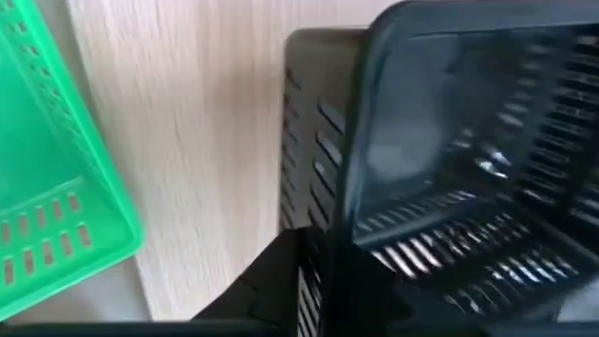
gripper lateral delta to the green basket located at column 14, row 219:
Left: 5in
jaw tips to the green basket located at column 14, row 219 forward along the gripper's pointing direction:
2in
